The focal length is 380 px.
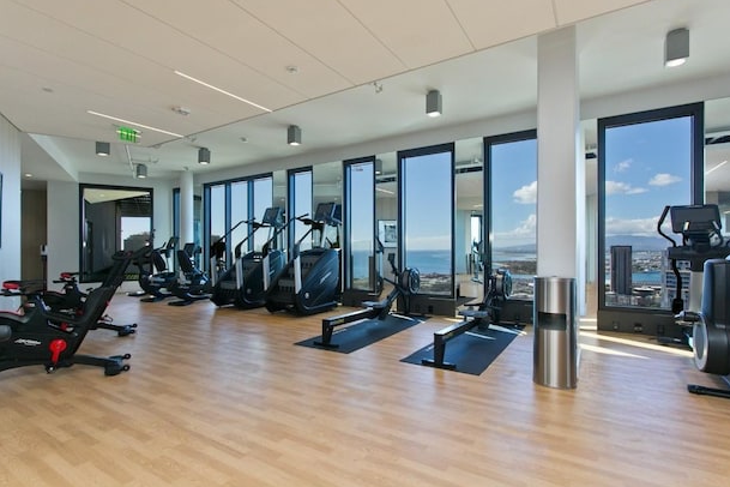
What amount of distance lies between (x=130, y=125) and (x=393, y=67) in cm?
390

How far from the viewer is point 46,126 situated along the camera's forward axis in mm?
5314

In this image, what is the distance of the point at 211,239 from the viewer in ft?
36.3

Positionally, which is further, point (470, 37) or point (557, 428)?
point (470, 37)

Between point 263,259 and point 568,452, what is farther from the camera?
point 263,259

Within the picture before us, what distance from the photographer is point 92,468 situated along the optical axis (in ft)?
6.89

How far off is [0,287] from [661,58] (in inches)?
342

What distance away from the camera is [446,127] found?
692 centimetres

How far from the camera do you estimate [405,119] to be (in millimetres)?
6534

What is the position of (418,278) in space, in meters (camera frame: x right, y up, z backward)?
(0.97, -0.64, -6.87)

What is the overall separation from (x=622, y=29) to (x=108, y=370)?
6082 mm

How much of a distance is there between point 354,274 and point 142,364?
500 cm

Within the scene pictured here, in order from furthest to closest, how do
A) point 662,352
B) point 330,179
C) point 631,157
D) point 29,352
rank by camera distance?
point 330,179 > point 631,157 > point 662,352 > point 29,352

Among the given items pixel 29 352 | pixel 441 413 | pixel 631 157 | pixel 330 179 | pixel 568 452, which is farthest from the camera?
pixel 330 179

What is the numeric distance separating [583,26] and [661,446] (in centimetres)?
374

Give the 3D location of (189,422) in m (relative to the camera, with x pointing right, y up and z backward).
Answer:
(-1.22, -1.25, -2.64)

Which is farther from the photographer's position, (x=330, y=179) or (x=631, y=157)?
(x=330, y=179)

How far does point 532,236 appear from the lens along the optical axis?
23.4 feet

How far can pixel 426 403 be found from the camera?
9.75 feet

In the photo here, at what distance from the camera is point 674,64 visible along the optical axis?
12.8 feet

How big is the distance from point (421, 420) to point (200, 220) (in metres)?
10.7

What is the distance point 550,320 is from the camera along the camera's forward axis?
344 cm

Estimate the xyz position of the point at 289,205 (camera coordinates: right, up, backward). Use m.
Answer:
(-1.84, 0.92, -9.26)
